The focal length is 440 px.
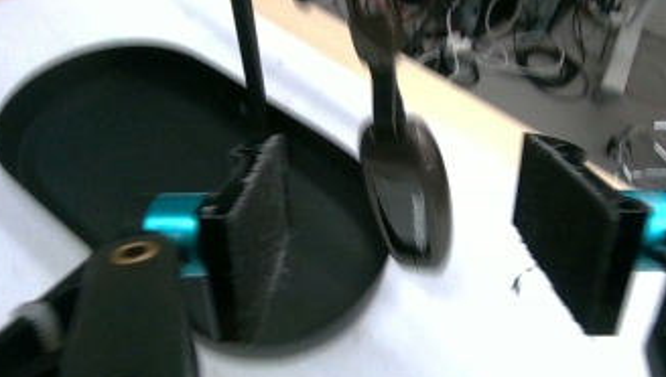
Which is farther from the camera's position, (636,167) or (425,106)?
(636,167)

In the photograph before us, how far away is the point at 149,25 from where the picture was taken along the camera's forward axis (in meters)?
0.431

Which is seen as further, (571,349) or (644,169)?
(644,169)

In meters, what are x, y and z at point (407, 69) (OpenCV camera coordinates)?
(0.072, -0.114, 0.422)

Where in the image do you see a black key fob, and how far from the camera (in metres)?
(405,193), 0.201 metres

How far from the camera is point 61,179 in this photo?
322 mm

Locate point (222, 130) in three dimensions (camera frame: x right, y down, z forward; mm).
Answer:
(-85, -45, 350)

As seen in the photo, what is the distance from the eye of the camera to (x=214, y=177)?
32.4 cm

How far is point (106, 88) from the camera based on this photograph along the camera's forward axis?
1.236 ft

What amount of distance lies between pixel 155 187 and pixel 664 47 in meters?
1.859

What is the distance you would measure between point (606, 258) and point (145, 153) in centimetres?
32.3

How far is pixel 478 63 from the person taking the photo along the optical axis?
1.426 metres

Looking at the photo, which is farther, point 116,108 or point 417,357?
point 116,108

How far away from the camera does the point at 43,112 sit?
0.353 metres

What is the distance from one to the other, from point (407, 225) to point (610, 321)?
130mm

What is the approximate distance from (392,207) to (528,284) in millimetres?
136

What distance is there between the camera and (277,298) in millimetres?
269

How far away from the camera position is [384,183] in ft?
0.665
